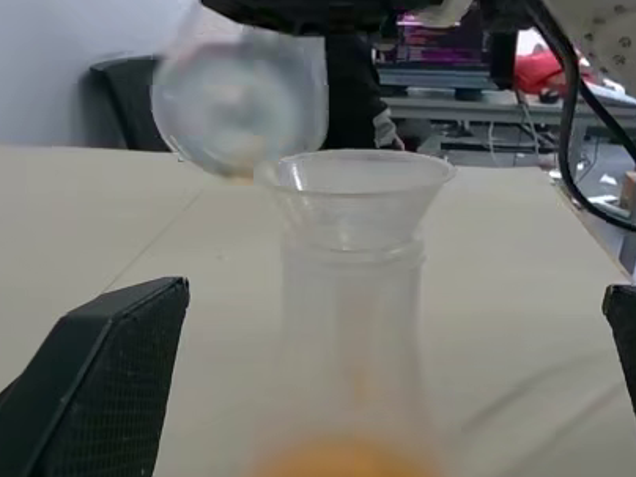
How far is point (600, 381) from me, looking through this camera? 32.2 cm
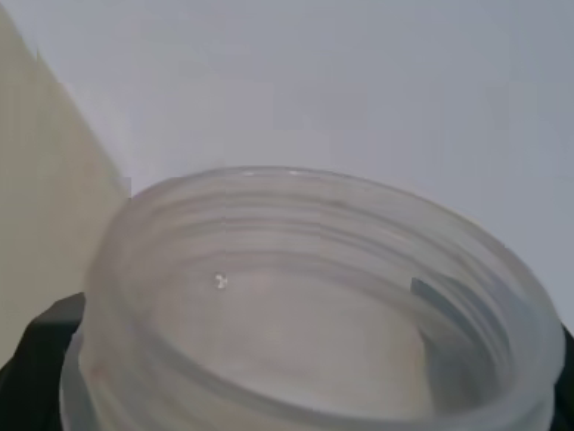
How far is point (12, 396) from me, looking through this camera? 6.1 cm
